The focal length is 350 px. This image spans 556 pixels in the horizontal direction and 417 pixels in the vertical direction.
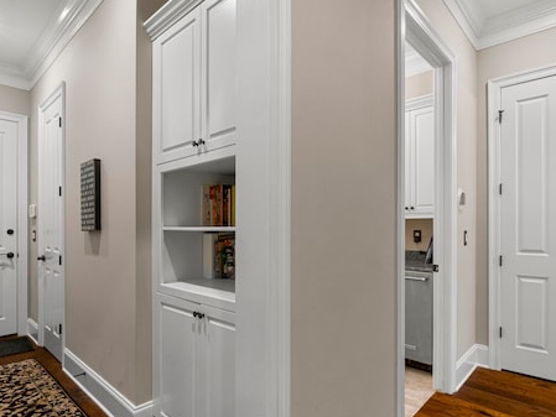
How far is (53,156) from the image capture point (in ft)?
10.4

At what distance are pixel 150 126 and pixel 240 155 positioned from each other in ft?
3.27

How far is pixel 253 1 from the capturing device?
125 centimetres

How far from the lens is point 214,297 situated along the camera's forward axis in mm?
1517

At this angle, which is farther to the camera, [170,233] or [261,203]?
[170,233]

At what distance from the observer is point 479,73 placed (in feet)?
9.91

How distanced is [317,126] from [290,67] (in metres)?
0.23

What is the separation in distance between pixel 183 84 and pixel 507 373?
10.4ft

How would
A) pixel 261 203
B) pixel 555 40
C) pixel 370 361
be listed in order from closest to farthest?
pixel 261 203
pixel 370 361
pixel 555 40

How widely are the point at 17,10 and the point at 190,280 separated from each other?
105 inches

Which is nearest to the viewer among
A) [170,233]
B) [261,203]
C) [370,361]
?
[261,203]

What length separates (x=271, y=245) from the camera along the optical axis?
1.16 meters

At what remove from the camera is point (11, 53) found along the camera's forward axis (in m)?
3.56

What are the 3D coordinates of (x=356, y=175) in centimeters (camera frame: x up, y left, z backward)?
(14, -34, -150)

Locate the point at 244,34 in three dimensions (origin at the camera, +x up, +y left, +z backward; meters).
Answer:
(0.62, 0.12, -1.29)

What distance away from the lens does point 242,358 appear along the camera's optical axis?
123cm

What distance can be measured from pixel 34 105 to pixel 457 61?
13.5ft

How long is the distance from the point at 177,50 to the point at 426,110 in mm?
2266

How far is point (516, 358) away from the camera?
2682mm

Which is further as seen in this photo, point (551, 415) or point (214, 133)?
point (551, 415)

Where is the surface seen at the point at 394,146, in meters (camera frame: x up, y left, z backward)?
(0.31, -0.59, -1.76)

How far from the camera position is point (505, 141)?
284cm

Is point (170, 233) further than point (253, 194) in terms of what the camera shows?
Yes
